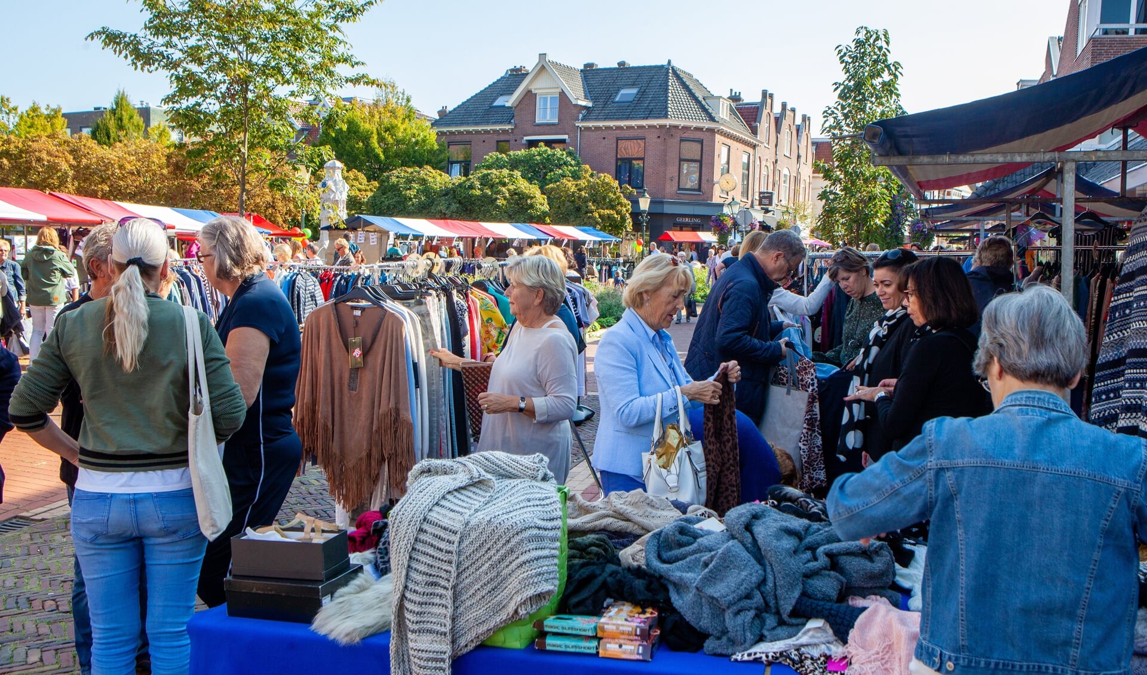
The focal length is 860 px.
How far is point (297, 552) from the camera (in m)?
2.424
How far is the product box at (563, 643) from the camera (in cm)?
219.7
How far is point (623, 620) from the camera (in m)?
2.193
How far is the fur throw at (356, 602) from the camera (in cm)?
232.8
